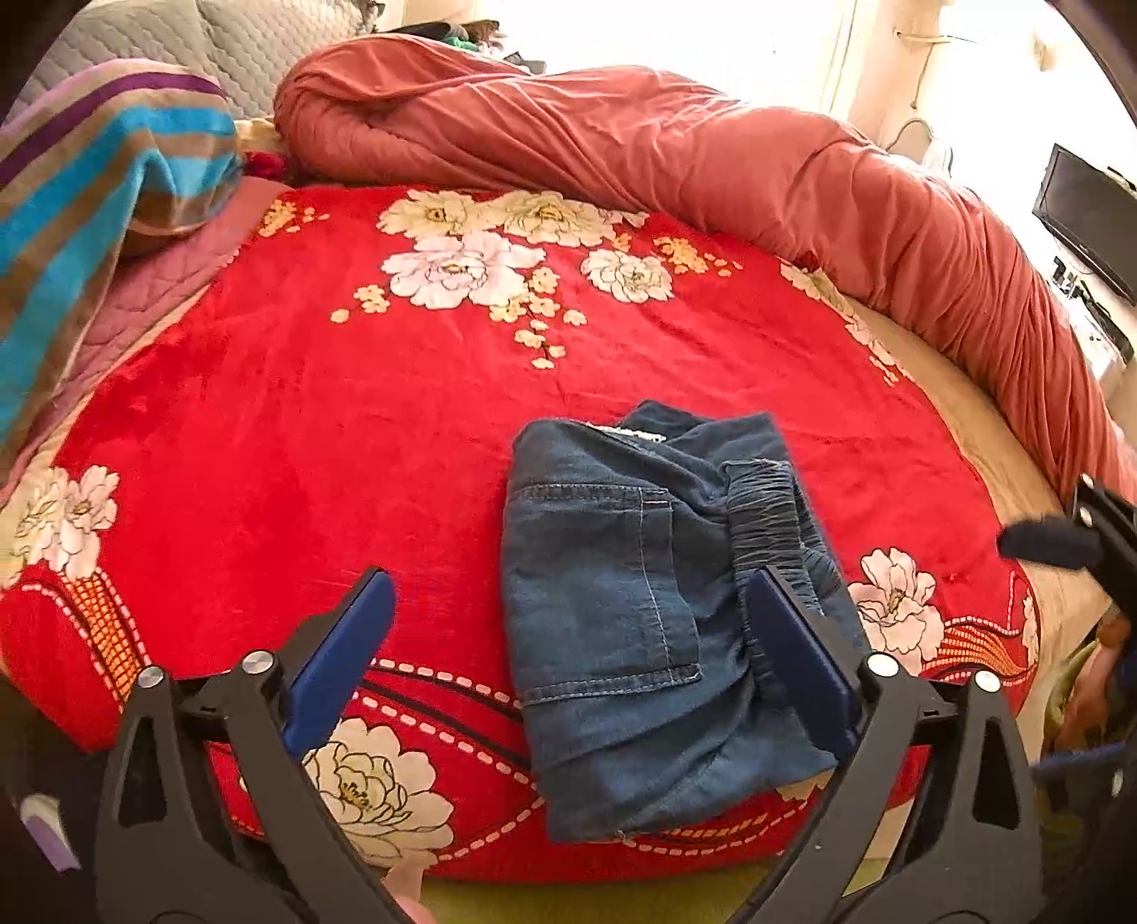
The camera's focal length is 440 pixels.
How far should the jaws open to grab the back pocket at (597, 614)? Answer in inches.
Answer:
Roughly 2.9 in.
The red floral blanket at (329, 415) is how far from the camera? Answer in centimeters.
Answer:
It's 25.8 cm away.
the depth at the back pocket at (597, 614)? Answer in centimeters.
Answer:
Around 16.7 cm.
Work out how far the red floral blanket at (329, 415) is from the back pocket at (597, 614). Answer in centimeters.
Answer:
Around 21.2 cm.
